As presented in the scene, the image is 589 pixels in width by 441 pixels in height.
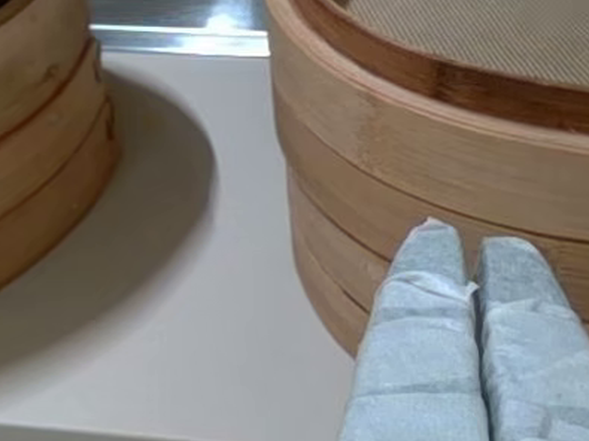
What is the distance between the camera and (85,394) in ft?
1.209

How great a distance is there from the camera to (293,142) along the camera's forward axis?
32.9cm

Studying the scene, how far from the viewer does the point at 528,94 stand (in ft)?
0.845

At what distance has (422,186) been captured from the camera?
0.282 m

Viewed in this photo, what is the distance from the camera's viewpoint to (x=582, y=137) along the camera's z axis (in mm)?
253

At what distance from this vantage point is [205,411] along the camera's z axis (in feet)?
1.165

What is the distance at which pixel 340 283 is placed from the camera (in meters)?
0.347

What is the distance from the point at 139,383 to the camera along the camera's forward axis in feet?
1.205

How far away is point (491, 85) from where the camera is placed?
10.28 inches
